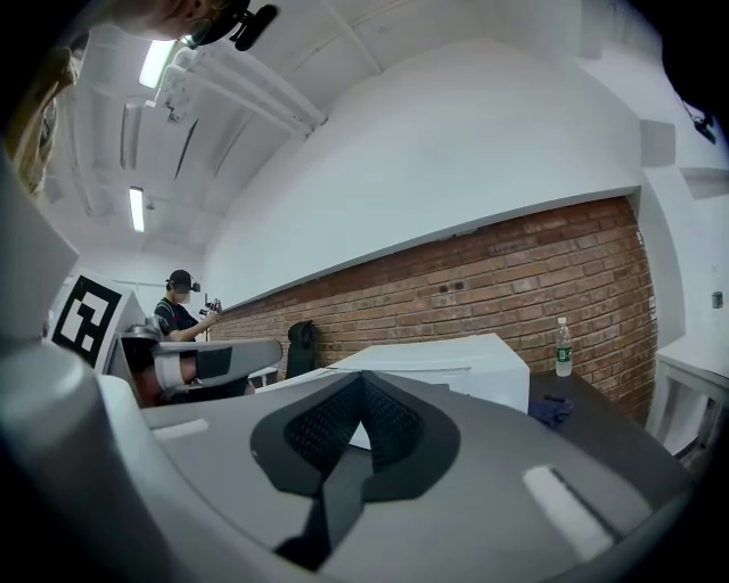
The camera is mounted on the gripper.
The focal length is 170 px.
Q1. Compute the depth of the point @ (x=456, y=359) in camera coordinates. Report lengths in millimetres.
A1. 338

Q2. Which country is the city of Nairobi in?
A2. Kenya

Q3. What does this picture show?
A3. It shows a wide-angle view over a grey gripper in a white room with a brick lower wall, a bottle on a dark surface and a person standing in the background.

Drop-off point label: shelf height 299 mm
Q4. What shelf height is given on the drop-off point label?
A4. 299 mm

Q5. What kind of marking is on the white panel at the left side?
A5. A black-and-white square marker pattern

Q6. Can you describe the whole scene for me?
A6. A grey gripper with dark, textured fingers fills the foreground of a fisheye view of an indoor room. Behind it are a white box-like object and a plastic bottle on a dark surface, with a wall that is brick below and white above. On the left, a person in a dark cap and dark top stands in the background beneath bright ceiling lights.

